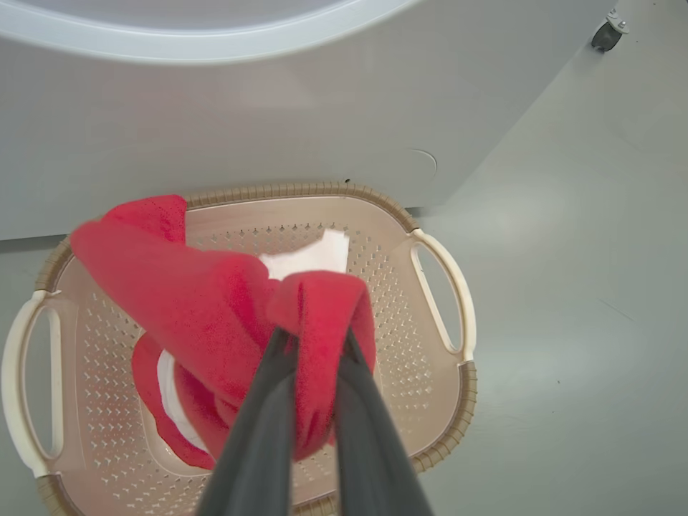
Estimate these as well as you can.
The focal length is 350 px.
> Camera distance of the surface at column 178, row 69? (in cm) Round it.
20 cm
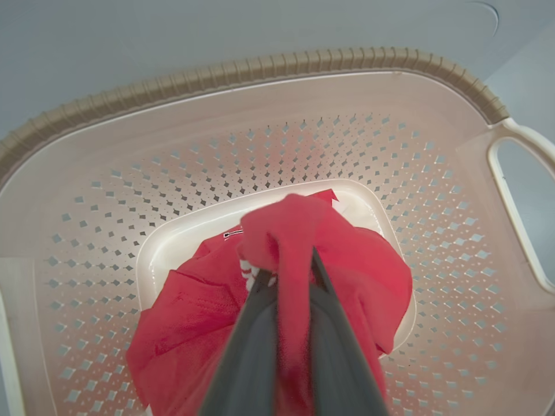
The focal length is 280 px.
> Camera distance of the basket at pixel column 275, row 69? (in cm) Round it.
13 cm
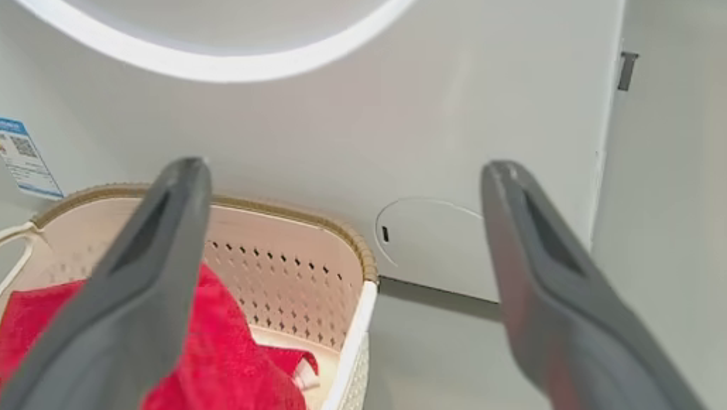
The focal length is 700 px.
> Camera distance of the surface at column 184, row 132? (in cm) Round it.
55 cm
